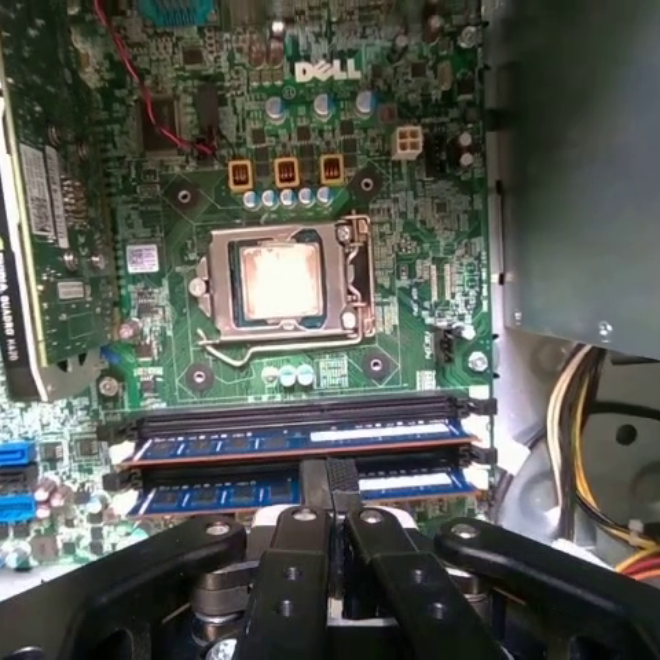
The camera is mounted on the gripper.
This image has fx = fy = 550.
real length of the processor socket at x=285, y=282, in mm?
About 74 mm.
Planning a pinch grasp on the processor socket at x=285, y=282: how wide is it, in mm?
About 51 mm.
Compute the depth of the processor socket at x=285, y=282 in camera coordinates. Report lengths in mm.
About 223 mm.
